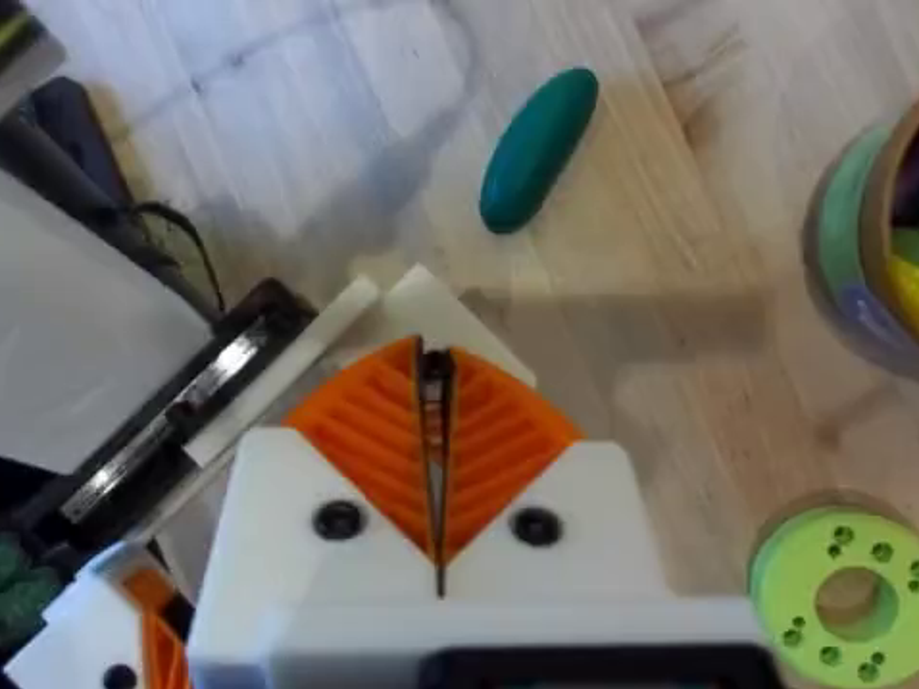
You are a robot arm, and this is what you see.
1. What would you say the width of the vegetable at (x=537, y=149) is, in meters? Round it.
Roughly 0.04 meters.
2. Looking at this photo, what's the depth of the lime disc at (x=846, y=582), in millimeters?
It's roughly 359 millimeters from the lens.
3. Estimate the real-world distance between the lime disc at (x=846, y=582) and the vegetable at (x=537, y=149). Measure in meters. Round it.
I'd say 0.27 meters.
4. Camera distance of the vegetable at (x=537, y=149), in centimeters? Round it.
About 34 centimeters.
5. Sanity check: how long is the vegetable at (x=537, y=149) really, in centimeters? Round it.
Around 9 centimeters, longest side.
